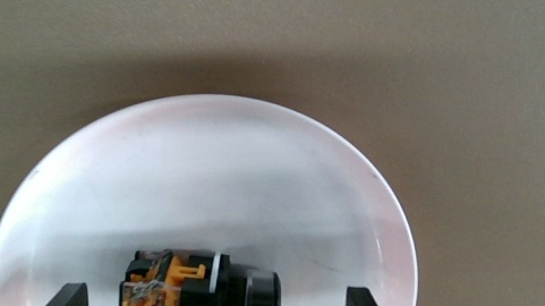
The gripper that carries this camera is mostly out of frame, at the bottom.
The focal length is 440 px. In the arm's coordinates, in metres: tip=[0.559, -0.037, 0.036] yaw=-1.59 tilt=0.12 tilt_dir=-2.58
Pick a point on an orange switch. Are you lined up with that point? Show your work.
Orange switch: at (199, 302)
Where the gripper would land: (220, 260)
Offset right in the picture ≈ -0.009 m
Offset up in the picture ≈ -0.009 m
Picture right, in the arm's axes = (cos(yaw), sin(yaw)) = (cos(-1.59), sin(-1.59)) = (-0.019, -1.000)
Picture up, in the arm's axes = (-sin(yaw), cos(yaw)) = (1.000, -0.019)
Move = offset right * picture right + offset up * picture up = -0.009 * (-0.019, -1.000) + (-0.009) * (1.000, -0.019) = (-0.009, 0.009) m
Goal = tip + move = (0.559, -0.037) + (-0.009, 0.009) = (0.550, -0.028) m
Distance to move = sqrt((-0.009)^2 + 0.009^2) = 0.013 m
Lined up (within 0.02 m)? 0.013 < 0.02, so yes
